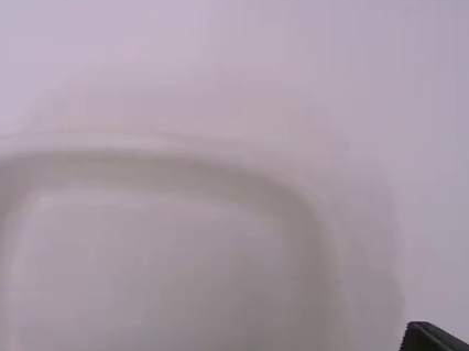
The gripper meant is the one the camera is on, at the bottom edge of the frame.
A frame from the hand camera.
Estimate how far the white empty dish located at (161, 263) sits to the left or right of the gripper tips. Give it in inches. Answer in JSON. Use signs: + is right. -> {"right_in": -0.7}
Estimate how much forward motion is left before the fingertips draw even with the white empty dish located at (161, 263). Give it in inches. Answer in JSON. -> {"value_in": 4.6}
